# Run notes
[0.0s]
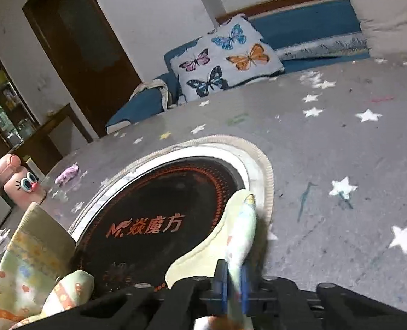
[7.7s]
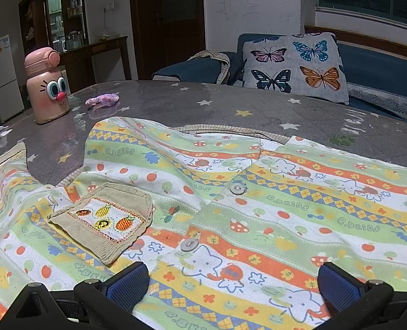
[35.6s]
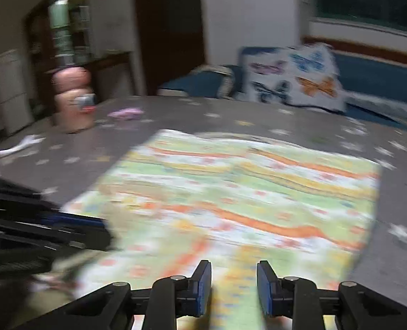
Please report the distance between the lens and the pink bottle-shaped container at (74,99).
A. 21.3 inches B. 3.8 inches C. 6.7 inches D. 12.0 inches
A
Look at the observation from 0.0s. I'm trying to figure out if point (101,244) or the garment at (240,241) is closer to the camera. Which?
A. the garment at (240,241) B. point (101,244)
A
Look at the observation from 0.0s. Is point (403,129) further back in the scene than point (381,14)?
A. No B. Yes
A
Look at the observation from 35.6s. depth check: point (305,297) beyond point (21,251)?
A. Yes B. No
B
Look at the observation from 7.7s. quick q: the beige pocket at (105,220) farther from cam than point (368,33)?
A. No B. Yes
A
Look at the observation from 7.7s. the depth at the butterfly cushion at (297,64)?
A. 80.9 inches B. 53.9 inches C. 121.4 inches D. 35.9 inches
B
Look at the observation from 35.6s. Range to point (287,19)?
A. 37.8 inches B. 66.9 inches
B
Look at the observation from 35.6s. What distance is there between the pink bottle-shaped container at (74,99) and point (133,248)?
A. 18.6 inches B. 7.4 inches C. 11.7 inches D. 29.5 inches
A
